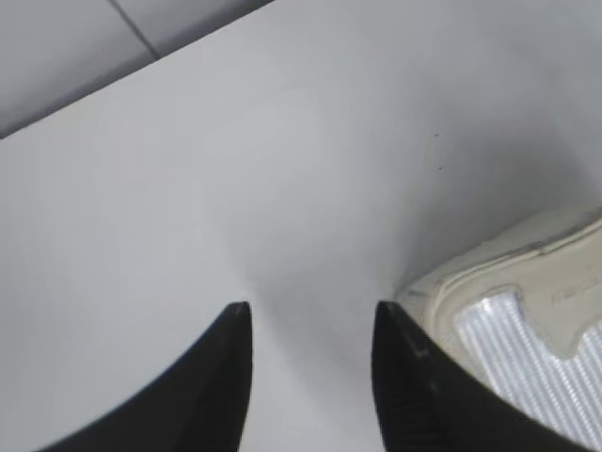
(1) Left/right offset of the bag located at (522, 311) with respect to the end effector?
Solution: It comes to 4.7in to the right.
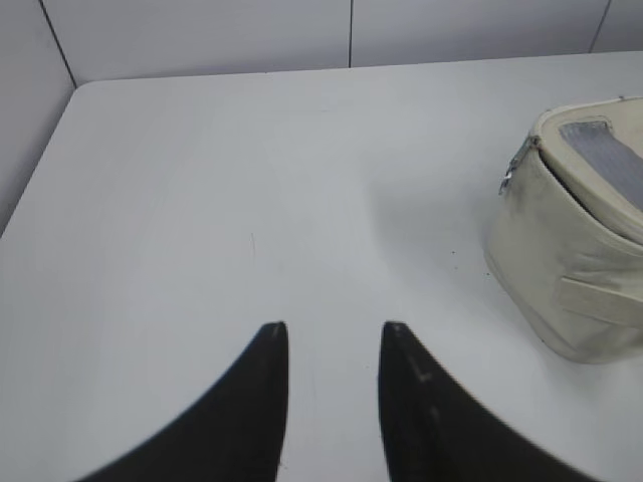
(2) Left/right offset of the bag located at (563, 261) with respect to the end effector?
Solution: It comes to 6.6in to the right.
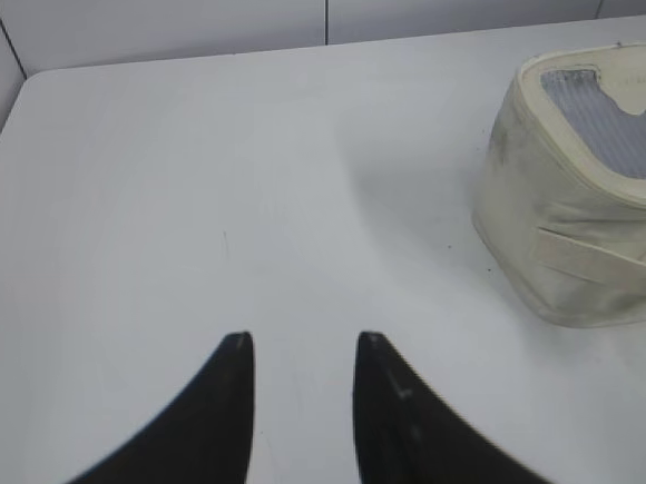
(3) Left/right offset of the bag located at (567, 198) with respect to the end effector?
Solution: It comes to 6.4in to the right.
